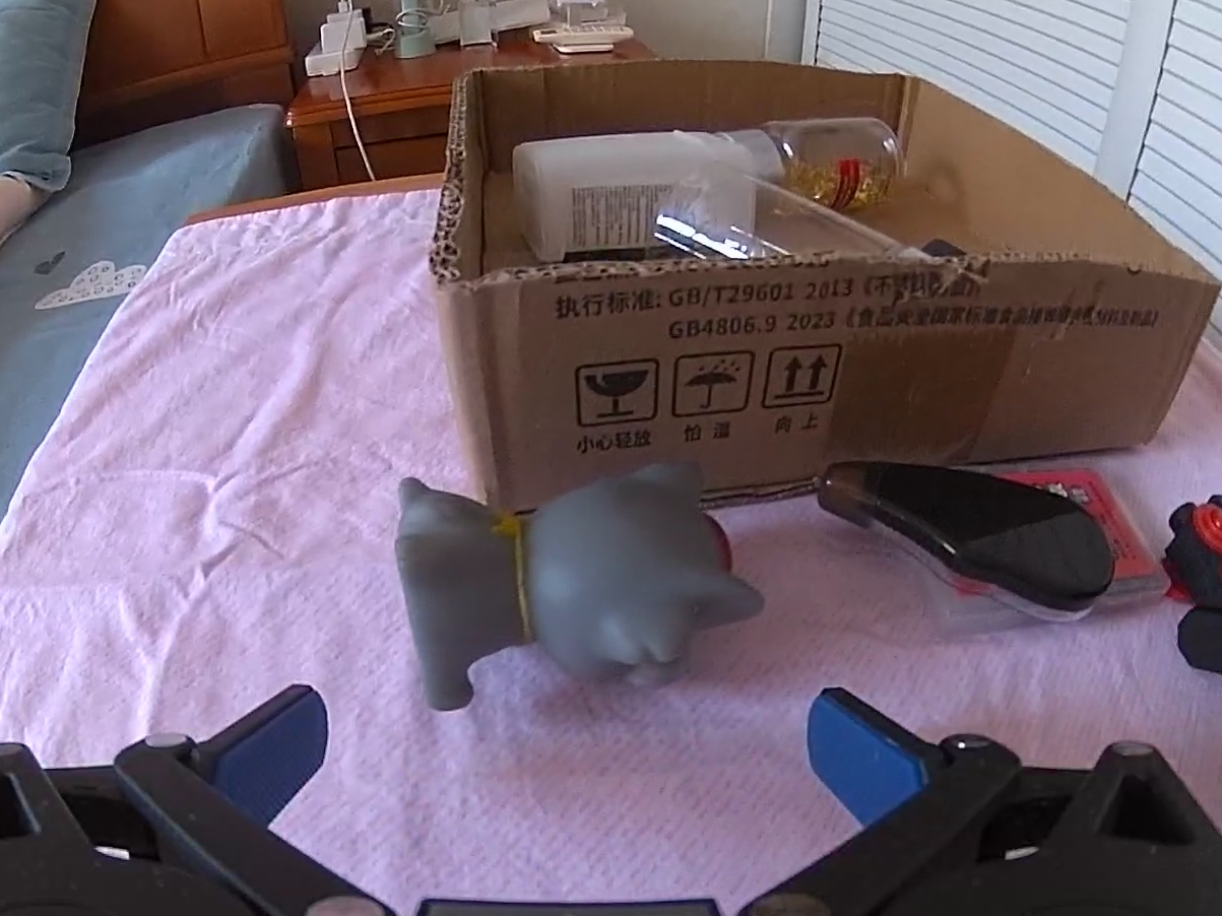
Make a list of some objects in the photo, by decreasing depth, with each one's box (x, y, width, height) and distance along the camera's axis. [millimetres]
- white power strip: [305, 42, 60, 35], 853 mm
- wooden nightstand: [286, 30, 367, 161], 779 mm
- clear plastic jar: [763, 118, 141, 94], 300 mm
- white bottle: [512, 130, 271, 132], 252 mm
- cardboard box: [431, 61, 788, 450], 180 mm
- gray cat figurine: [396, 463, 367, 248], 149 mm

